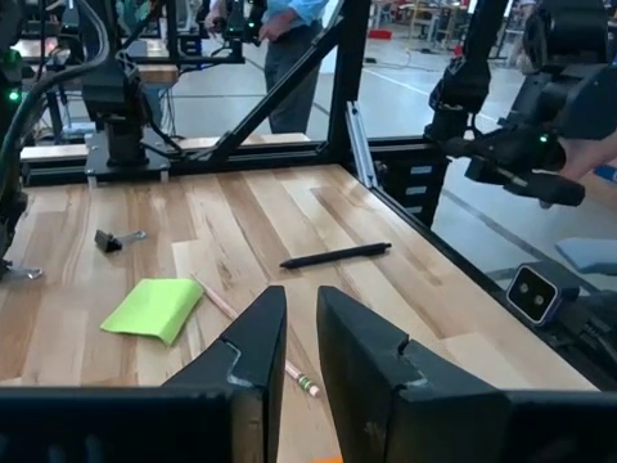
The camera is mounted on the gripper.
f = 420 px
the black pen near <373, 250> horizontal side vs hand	right
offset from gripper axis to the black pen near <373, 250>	right 4.4 in; down 5.2 in
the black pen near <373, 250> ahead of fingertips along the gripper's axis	14.5 in
